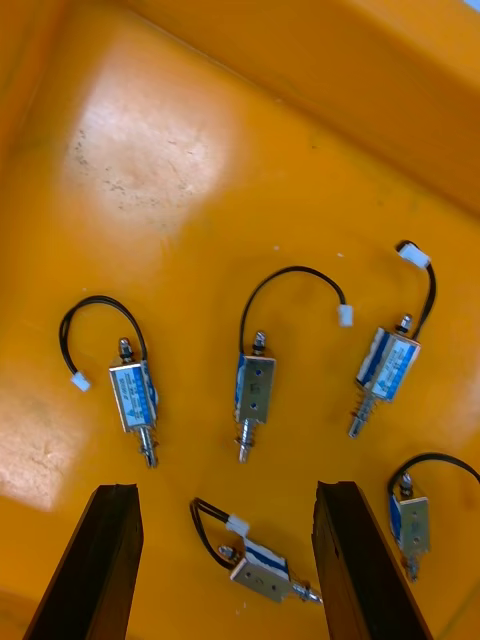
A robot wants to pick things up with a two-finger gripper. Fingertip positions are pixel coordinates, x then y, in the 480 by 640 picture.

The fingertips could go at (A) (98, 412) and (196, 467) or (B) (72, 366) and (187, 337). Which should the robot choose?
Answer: B

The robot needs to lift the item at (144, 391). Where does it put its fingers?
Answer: [[98, 397], [180, 382]]

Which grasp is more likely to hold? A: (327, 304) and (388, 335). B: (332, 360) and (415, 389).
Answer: B

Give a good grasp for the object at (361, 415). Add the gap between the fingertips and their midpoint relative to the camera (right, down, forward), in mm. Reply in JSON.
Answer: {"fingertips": [[338, 360], [408, 388]], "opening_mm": 37, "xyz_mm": [66, 30, 181]}

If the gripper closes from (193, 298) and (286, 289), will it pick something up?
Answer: No

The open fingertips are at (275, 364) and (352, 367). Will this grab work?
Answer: No

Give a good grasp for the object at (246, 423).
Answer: [[211, 392], [289, 393]]

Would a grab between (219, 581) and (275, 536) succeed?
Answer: Yes

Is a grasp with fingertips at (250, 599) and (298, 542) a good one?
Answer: Yes

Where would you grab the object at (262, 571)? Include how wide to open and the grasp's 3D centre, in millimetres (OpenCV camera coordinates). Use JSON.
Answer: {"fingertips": [[231, 586], [268, 530]], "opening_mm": 37, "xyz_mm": [10, 125, 196]}

